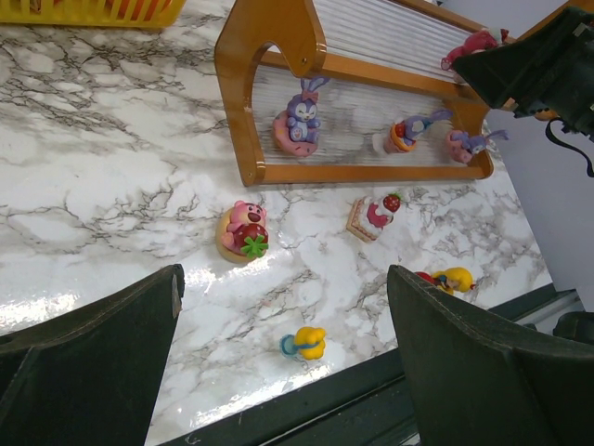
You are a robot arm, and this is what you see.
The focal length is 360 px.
> Exercise: find the lateral displacement from the fingertips to the cake toy @ (373, 214).
98 millimetres to the right
> How far left or right should I steer the arm to line up with the small yellow duck @ (305, 343)?
12 millimetres to the right
> In this image, is the purple bunny @ (299, 120) less than 200 millimetres from the tips of the fingers? Answer yes or no.
no
> Project the fingertip-to-cake toy @ (373, 214) vector onto the approach axis: how long is it?
approx. 221 millimetres
> Q: how far are the fingertips from the pink bear @ (243, 231)?
approx. 205 millimetres
